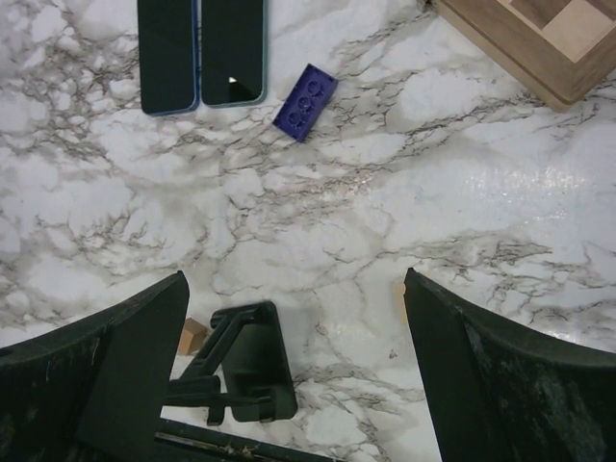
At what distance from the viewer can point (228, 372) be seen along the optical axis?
380 mm

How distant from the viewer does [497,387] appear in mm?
76

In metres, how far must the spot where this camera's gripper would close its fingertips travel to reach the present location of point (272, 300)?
0.228

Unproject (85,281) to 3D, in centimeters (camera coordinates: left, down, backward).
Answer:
(26.9, 5.8, -44.7)

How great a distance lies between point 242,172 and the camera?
37.5 centimetres

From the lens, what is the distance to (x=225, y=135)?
1.246ft

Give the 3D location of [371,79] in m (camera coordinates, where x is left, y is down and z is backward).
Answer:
(-0.053, -0.136, -0.332)

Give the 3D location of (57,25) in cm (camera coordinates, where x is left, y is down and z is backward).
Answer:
(30.3, -24.9, -44.7)

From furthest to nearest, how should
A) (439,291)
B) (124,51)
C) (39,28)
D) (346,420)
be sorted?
(39,28), (124,51), (346,420), (439,291)

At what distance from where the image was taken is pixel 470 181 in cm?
31.0

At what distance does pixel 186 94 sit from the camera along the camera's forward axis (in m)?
0.384

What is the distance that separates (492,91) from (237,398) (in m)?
0.314

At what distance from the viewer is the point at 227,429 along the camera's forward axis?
39.1 cm

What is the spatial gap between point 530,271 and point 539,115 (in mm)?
123

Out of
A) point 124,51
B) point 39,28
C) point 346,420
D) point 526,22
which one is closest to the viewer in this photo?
point 526,22

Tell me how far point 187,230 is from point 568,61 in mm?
360

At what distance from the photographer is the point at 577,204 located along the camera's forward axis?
286 millimetres

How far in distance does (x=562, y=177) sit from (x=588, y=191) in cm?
2.0

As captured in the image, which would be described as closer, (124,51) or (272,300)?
(272,300)

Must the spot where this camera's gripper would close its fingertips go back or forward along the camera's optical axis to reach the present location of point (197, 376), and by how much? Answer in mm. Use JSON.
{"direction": "forward", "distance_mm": 132}

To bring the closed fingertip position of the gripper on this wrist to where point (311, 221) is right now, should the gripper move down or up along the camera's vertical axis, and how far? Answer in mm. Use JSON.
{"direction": "up", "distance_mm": 30}

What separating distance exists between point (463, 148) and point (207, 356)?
269mm

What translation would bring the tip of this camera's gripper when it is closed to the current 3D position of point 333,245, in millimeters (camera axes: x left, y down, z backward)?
(-27, -8, -199)

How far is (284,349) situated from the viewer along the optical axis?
0.364 metres

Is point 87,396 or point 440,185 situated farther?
point 440,185

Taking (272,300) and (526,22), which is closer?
(526,22)

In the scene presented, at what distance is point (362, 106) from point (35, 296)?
0.463 metres
